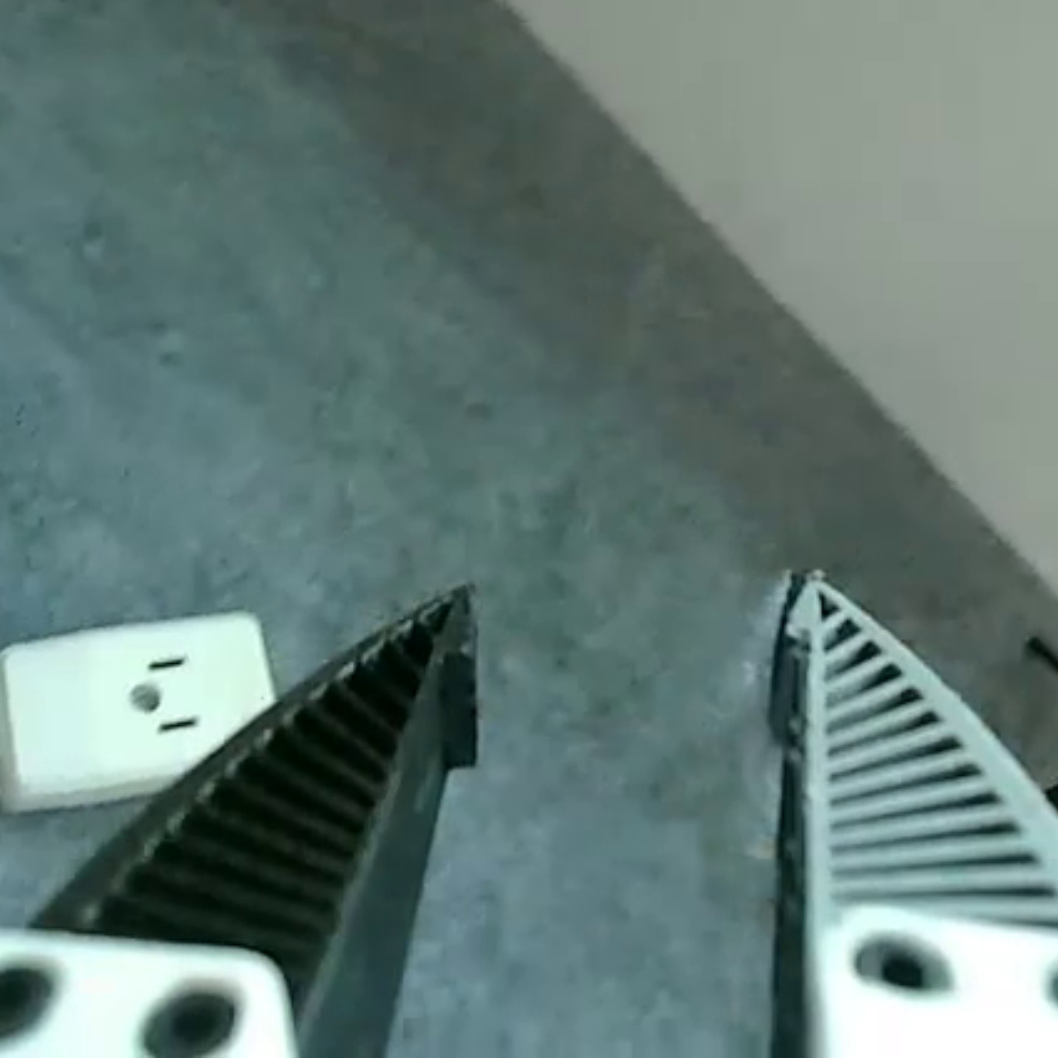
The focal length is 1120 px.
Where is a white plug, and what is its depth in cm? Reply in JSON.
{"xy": [90, 715], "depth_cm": 20.6}
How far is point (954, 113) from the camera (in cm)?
36.3
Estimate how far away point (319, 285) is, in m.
0.31
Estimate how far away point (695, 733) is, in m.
0.30
